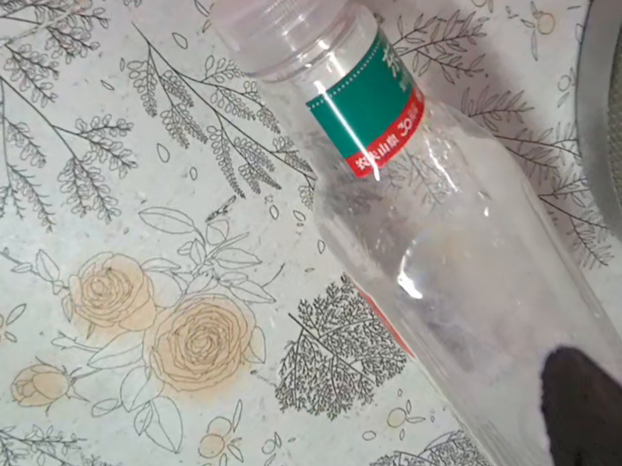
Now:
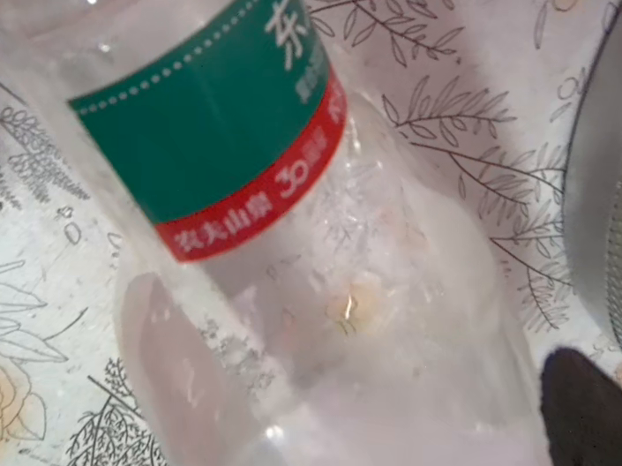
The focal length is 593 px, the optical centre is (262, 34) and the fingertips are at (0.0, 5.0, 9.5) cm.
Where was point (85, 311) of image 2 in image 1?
[283, 266]
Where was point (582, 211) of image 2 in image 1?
[595, 166]
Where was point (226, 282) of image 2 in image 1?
[381, 183]
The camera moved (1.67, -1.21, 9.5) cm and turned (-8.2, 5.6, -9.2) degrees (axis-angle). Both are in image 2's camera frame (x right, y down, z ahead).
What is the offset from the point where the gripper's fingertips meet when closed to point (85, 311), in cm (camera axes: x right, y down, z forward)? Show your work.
Match in image 1: (283, 266)
Lens distortion: small
Corrected for the turn = (283, 266) rotated by (8.2, -5.6, 9.2) degrees = (196, 170)
Shift in y = 170 - 311 = -141 px
Pixels from centre = 170 - 34 = 136 px
Depth = (focal length × move down - pixels from centre × move ahead) / shift = (593 × (-1.21) - 136 × 9.5) / (-141) = (-717.53 - 1292) / (-141) = -2009.53 / (-141) = 14.3 cm
Right of the camera ≈ -4.3 cm
Down from the camera ≈ 6.2 cm
Offset = (right, down, depth) - fingertips = (-4.3, 6.2, 14.3) - (0.0, 5.0, 9.5) = (-4.3, 1.2, 4.8) cm
Between the fingers? no
